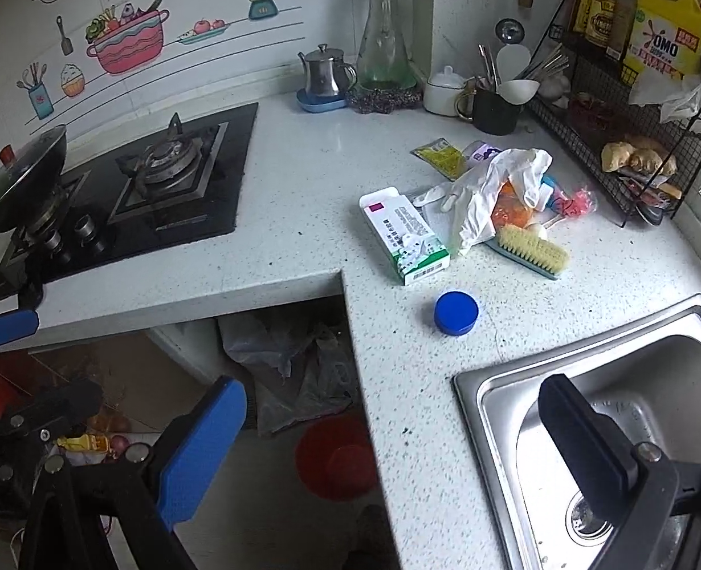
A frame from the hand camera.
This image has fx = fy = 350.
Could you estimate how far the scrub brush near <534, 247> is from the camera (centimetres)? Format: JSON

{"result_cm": 35.5}

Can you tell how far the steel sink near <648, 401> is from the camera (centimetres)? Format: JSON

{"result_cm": 38.0}

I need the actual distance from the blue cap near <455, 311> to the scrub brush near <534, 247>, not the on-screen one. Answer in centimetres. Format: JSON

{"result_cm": 13.1}

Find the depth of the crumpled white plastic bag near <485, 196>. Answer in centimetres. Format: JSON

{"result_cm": 36.8}

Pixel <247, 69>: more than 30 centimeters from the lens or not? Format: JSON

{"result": true}

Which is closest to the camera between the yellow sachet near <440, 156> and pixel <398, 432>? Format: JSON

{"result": "pixel <398, 432>"}

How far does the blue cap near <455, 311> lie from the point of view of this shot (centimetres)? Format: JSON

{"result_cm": 32.7}

